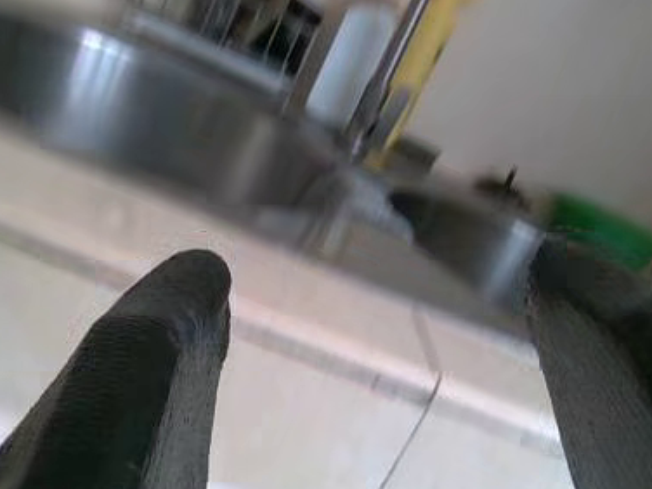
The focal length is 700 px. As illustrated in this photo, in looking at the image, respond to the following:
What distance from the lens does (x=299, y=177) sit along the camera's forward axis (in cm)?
66.9

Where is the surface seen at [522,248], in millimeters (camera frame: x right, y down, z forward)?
(216, 4, 781)

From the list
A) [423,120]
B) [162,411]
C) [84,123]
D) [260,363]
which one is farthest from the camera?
[423,120]

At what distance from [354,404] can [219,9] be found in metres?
0.551

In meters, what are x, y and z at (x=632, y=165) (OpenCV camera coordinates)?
(0.376, -0.098, 0.869)

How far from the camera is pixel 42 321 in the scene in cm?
27.4

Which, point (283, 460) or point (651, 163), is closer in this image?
point (283, 460)

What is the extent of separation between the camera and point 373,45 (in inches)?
29.23

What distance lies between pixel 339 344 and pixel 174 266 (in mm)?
199

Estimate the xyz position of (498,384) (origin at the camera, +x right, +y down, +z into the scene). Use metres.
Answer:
(0.078, 0.063, 0.322)

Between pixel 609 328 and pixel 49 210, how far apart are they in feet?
0.831

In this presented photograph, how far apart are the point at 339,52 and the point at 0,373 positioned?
1.817ft

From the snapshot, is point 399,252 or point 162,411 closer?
point 162,411

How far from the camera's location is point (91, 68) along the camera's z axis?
2.240ft

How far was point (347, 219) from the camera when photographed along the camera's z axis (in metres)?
0.514

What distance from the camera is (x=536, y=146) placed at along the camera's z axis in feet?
2.812

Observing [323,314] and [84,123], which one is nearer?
[323,314]

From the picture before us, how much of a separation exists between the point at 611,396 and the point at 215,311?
0.048 metres

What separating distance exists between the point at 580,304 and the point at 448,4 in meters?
0.747

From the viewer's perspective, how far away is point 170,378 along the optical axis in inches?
2.61

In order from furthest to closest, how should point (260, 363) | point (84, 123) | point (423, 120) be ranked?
point (423, 120)
point (84, 123)
point (260, 363)

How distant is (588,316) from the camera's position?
8.0 cm

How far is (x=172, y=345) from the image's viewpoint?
7.0 cm
